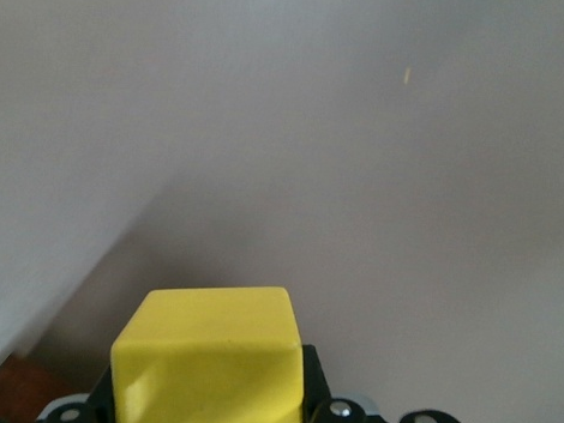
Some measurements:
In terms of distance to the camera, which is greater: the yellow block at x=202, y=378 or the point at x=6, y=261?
point at x=6, y=261
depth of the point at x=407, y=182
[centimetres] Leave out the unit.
44.4
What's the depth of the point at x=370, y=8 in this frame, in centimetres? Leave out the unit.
40.1
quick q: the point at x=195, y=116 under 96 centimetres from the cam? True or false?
True
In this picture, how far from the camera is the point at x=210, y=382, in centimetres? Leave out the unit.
11.6
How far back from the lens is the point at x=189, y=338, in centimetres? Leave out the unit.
11.9
